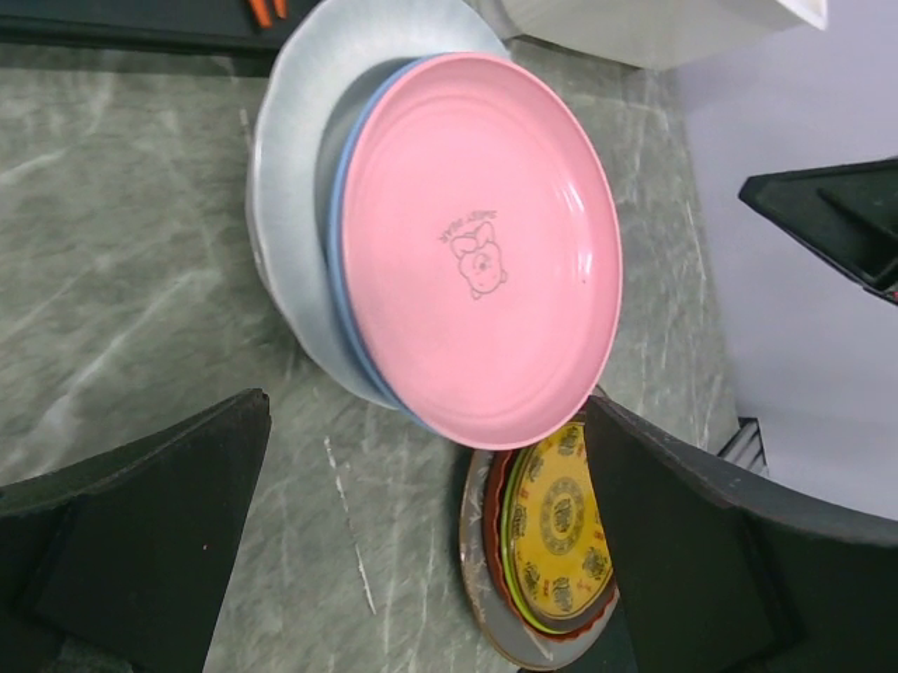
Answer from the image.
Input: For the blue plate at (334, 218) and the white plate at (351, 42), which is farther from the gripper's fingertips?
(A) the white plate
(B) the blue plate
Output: (A)
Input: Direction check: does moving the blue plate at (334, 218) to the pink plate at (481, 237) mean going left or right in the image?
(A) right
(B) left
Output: (A)
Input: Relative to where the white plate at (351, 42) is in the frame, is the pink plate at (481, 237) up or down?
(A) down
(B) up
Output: (A)
